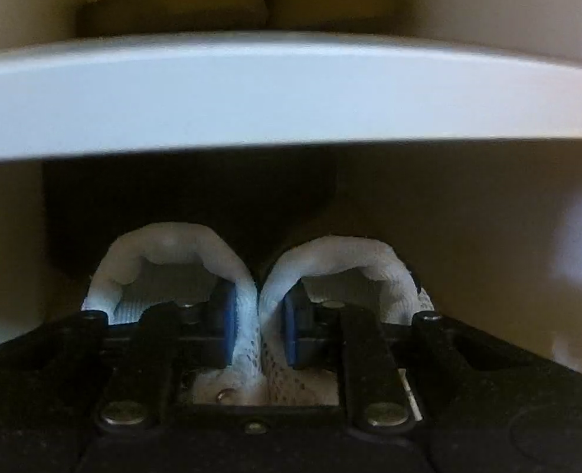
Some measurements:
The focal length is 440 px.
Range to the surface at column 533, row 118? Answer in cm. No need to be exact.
6 centimeters
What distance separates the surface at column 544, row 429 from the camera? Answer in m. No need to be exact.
0.06 meters
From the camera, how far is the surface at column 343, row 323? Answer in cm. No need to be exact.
9 centimeters
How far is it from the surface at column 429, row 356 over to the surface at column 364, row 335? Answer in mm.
13 millimeters
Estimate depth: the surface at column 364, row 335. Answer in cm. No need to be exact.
8 centimeters
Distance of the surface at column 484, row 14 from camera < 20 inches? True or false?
true
